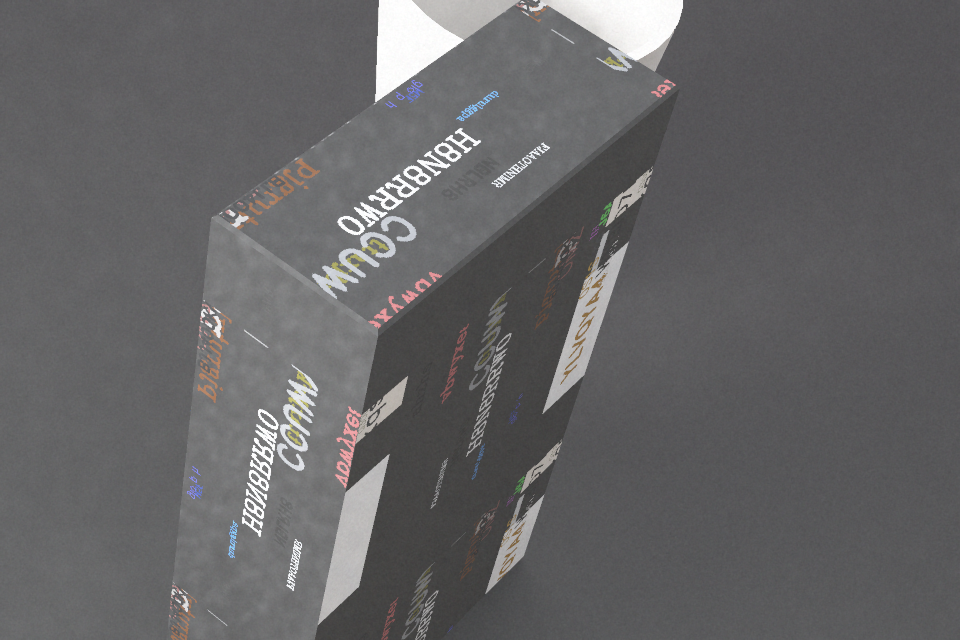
(1) What is the direct line distance between the surface at [196, 242] and the surface at [159, 285]?
Solution: 2.1 cm
(2) What is the direct line distance between the surface at [185, 365] and the surface at [354, 185]?
Solution: 19.1 cm
(3) What is the direct line distance between the surface at [541, 364] and the surface at [668, 65]?
Solution: 26.0 cm
(4) Answer this for the image: the surface at [196, 242] closer to the camera than the surface at [668, 65]? Yes or no?
Solution: Yes
